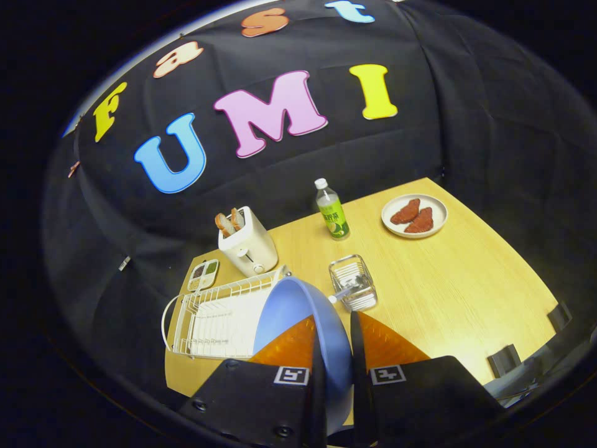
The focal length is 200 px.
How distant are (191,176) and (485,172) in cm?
124.6

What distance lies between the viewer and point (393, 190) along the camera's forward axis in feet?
2.373

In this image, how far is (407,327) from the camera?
0.996ft

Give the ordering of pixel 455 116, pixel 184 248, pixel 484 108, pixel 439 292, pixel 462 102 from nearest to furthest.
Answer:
pixel 439 292, pixel 484 108, pixel 462 102, pixel 455 116, pixel 184 248

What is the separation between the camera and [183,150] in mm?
640

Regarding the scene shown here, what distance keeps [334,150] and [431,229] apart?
1.590 ft

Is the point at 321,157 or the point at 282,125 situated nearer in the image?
the point at 282,125

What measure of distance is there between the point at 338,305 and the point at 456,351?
288 millimetres

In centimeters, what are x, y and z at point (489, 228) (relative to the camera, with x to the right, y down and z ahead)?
(51.6, 0.7, 37.4)

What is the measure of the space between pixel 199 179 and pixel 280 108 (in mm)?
422

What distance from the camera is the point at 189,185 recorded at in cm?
72.1

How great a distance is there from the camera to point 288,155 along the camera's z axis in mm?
721

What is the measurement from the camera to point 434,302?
31.8 cm

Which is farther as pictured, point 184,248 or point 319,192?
point 184,248

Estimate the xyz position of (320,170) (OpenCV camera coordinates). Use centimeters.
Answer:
(8.0, -23.9, 76.9)

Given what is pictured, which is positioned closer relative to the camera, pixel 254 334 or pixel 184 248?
pixel 254 334

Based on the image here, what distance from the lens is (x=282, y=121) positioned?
2.103 ft

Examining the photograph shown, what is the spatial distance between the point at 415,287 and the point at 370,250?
181 mm

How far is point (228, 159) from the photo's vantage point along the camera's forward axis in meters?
0.694

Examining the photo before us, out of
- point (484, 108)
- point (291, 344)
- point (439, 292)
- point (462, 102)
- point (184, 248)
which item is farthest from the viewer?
point (184, 248)

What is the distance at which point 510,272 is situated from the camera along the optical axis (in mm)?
250

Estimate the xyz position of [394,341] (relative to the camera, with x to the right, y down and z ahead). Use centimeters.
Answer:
(4.8, 7.3, 8.3)
